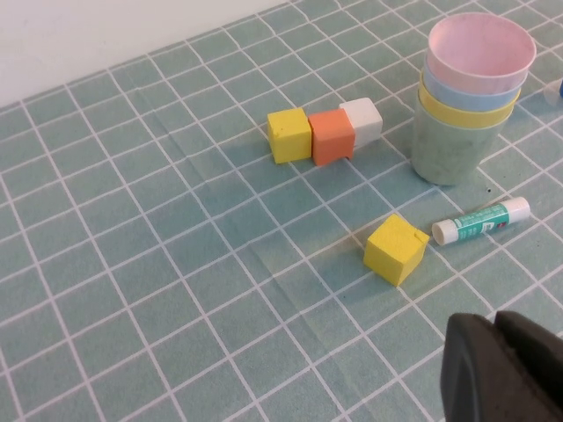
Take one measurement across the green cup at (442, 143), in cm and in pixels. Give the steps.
True span: about 6.0 cm
Endpoints: (414, 137), (487, 153)
Apparent span = sqrt((487 - 414)^2 + (153 - 137)^2) = 75 px
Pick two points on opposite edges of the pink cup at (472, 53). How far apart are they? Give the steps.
True span: about 7.8 cm
Endpoints: (427, 53), (535, 53)
Apparent span = 535 - 427 = 108 px
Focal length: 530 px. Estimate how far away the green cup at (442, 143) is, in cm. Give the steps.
Depth = focal length * true span / apparent span = 530 * 6.0 / 75 = 42.4 cm
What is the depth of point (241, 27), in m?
0.641
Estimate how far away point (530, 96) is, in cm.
56.3
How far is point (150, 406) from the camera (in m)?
0.376
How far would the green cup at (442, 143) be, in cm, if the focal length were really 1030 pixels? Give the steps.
Depth = focal length * true span / apparent span = 1030 * 6.0 / 75 = 82.4 cm
